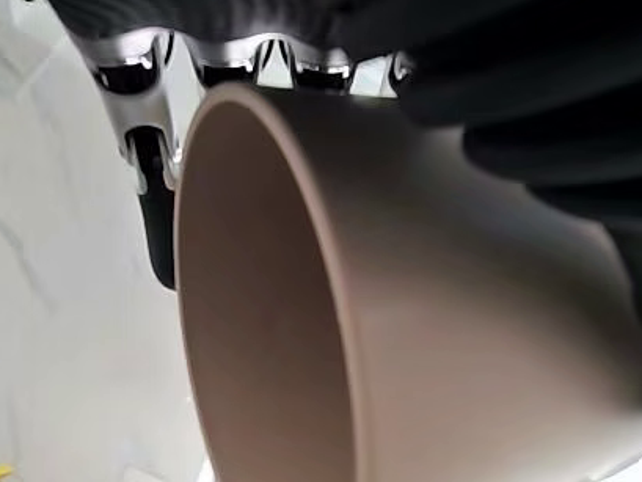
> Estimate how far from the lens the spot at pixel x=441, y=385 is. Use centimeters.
Approximately 6.4 centimeters
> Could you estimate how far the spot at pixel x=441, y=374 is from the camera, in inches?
Approximately 2.5 inches
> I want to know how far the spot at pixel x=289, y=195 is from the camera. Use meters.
Approximately 0.132 meters
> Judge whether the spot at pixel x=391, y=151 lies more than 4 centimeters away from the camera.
Yes
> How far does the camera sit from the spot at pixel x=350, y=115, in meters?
Approximately 0.082 meters
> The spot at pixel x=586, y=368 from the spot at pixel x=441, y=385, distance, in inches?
Approximately 1.0 inches
